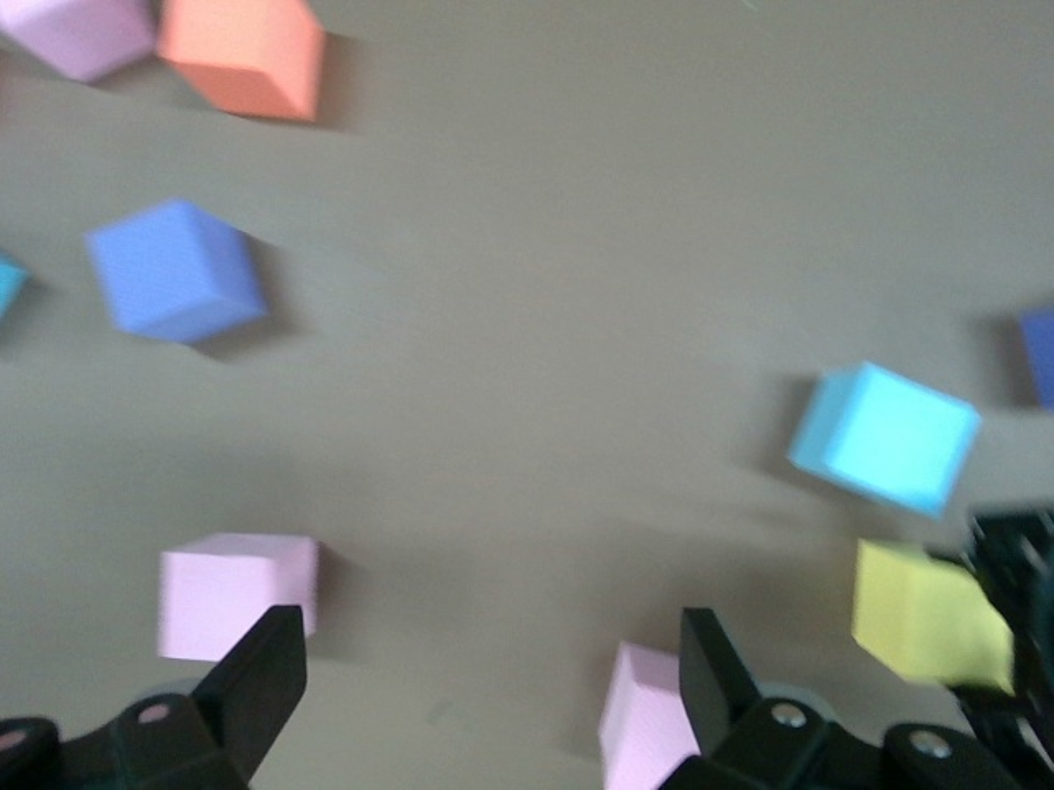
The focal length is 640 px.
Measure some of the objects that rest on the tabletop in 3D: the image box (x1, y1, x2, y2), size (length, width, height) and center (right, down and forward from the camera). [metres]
blue cube: [789, 362, 980, 517]; [0.068, 0.064, 0.062]; [0.195, 0.025, 0.356] m
blue cube: [86, 199, 267, 344]; [0.069, 0.068, 0.060]; [-0.207, -0.070, 0.390] m

